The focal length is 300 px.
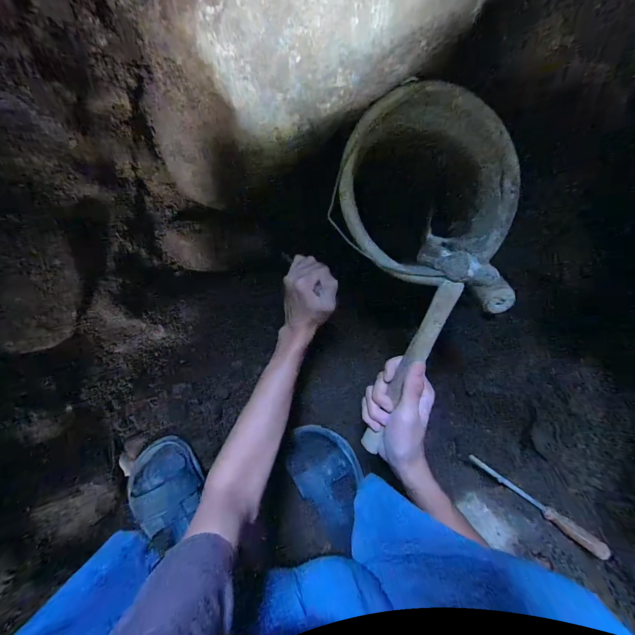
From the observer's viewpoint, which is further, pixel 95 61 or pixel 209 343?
pixel 209 343

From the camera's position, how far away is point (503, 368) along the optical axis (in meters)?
0.499

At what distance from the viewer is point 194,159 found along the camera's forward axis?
0.446 metres

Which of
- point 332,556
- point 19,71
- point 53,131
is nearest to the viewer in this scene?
point 19,71

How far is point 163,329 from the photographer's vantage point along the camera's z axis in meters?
0.504

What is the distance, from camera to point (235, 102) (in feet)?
1.200

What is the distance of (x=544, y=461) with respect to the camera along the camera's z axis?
1.524ft

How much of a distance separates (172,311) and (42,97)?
296 millimetres

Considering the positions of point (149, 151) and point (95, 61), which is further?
point (149, 151)

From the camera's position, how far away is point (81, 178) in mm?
394

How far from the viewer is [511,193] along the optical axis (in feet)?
1.335

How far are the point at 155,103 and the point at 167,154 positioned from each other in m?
0.063

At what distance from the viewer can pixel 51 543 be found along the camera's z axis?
0.395 m

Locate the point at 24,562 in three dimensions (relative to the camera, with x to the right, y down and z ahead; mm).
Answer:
(-356, 297, 369)

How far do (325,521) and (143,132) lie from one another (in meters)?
0.632

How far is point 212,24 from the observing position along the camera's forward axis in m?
0.336

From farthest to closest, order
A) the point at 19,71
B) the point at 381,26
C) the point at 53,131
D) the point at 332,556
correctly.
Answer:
the point at 332,556
the point at 53,131
the point at 19,71
the point at 381,26

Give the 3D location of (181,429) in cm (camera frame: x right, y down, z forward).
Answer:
(-22.0, 18.0, 49.2)

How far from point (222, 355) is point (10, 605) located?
37.0cm

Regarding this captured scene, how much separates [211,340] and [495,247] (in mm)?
462

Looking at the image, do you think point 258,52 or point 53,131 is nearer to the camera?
point 258,52

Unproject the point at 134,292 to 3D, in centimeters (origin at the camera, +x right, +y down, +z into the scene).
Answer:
(-28.6, -3.9, 47.7)

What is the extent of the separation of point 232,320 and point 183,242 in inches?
5.91
